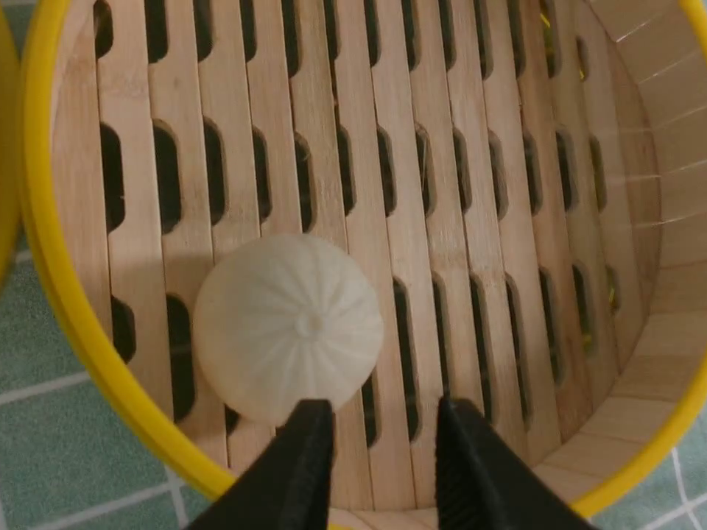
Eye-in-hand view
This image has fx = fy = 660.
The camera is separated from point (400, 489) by 217mm.
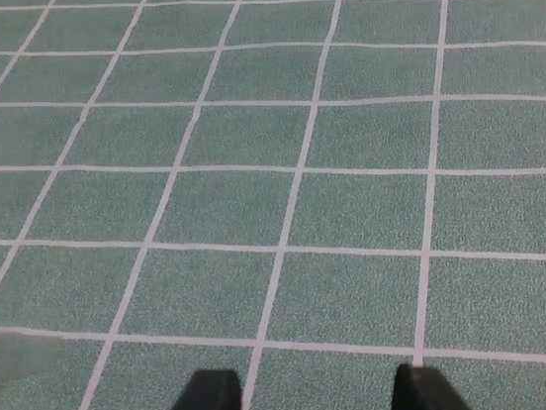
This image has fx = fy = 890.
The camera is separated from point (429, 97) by 349mm.
